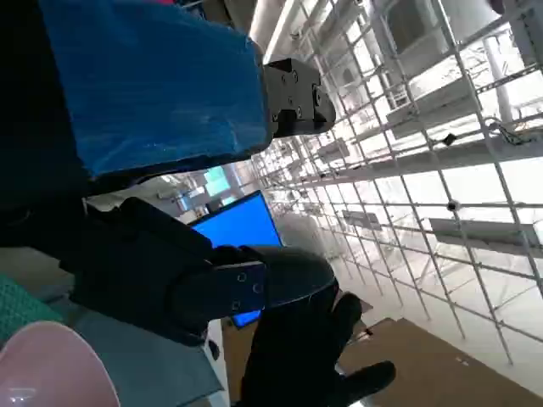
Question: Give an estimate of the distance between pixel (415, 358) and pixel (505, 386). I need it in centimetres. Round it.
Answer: Close to 74 cm.

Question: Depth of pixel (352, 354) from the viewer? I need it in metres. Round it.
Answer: 3.55 m or so.

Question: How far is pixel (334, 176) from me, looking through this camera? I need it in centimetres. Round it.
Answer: 517 cm or so.

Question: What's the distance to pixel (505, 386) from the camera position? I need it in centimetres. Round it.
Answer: Maybe 269 cm.

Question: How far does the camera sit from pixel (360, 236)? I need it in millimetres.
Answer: Estimated at 5307 mm.

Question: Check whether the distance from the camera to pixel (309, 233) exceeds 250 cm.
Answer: Yes

